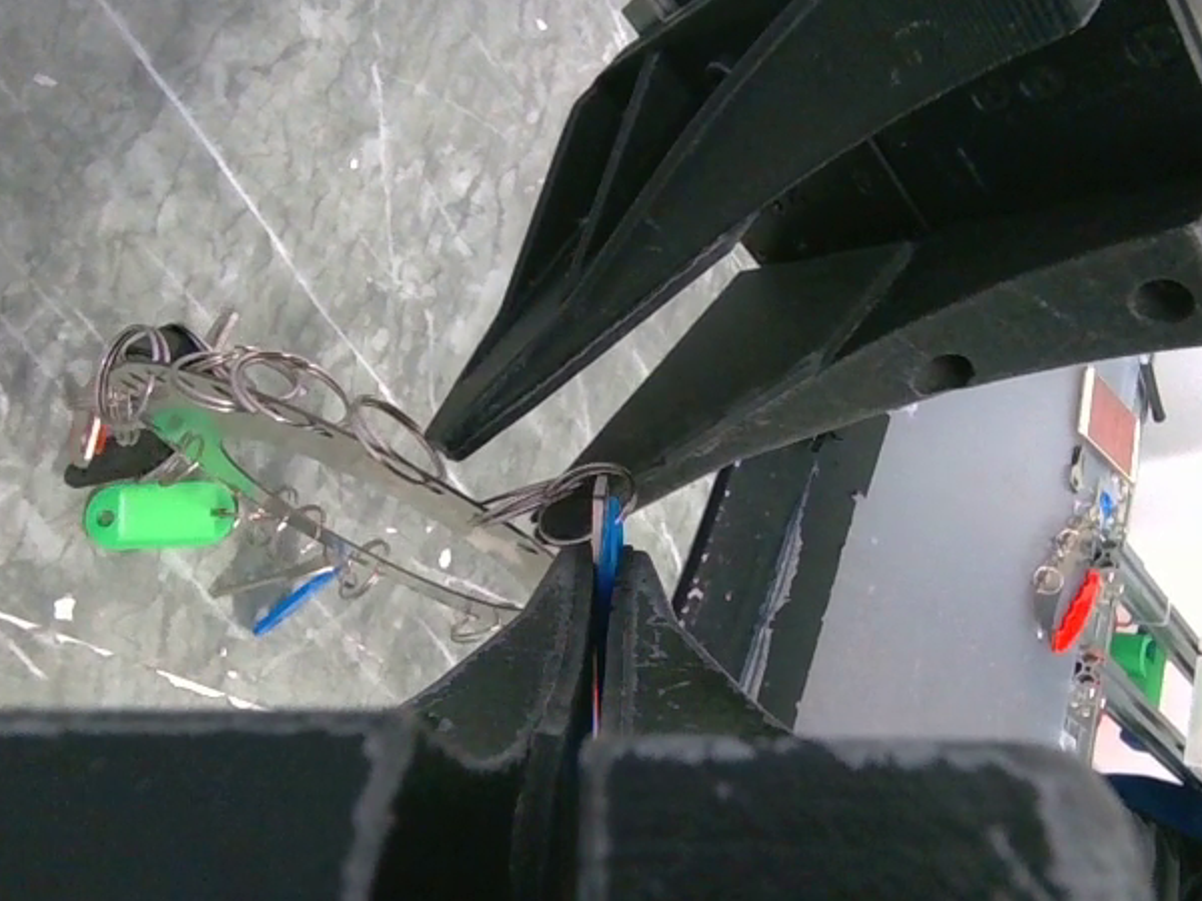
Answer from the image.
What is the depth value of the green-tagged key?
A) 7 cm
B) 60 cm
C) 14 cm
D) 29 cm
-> D
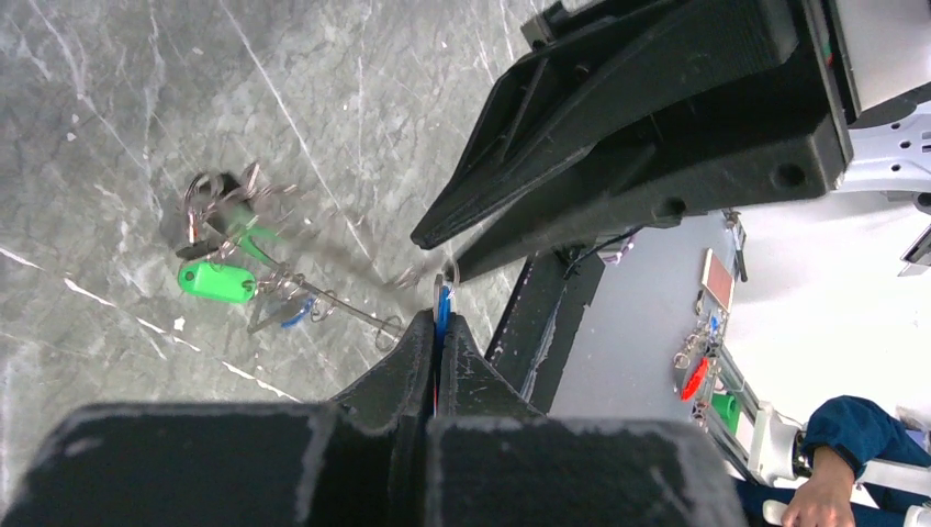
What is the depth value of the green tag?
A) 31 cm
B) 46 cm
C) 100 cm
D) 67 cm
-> A
